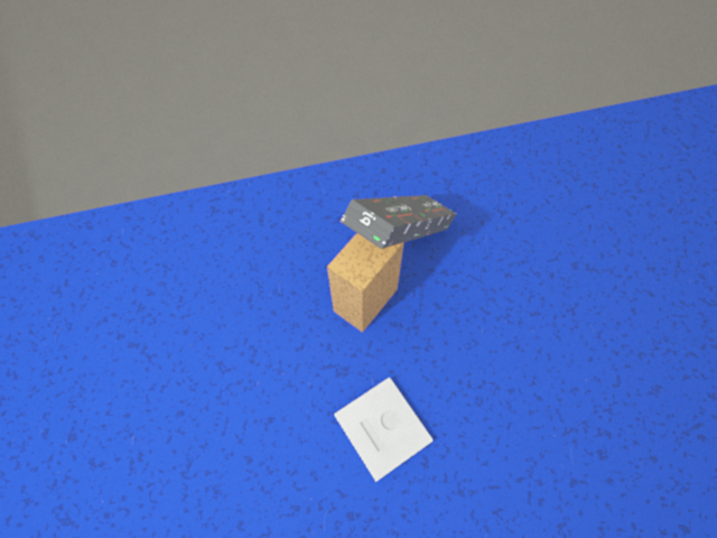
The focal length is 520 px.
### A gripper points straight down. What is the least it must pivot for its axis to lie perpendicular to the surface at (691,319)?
0 degrees

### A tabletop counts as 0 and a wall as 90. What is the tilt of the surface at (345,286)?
89 degrees

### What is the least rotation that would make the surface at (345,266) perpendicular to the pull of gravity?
0 degrees

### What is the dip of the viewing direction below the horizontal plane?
64 degrees

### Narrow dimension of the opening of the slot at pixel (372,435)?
0.8 cm

